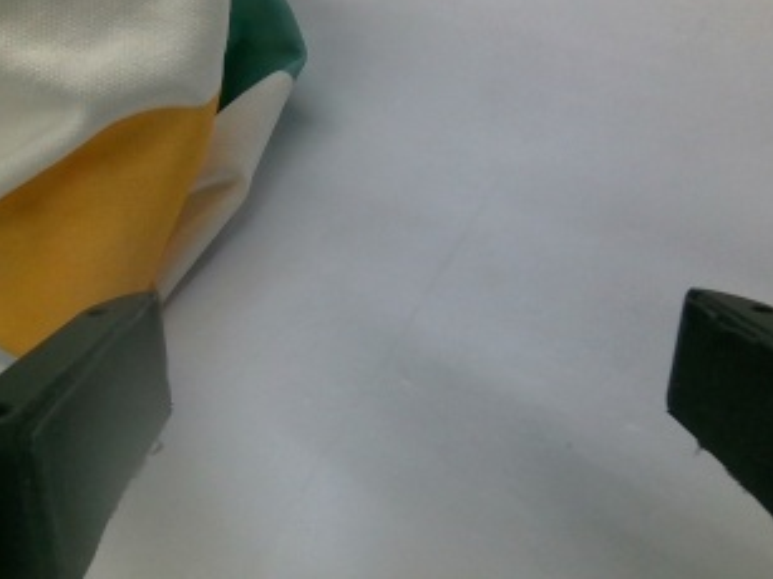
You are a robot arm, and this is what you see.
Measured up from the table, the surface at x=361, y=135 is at 0 mm.
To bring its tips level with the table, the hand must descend 48 mm.
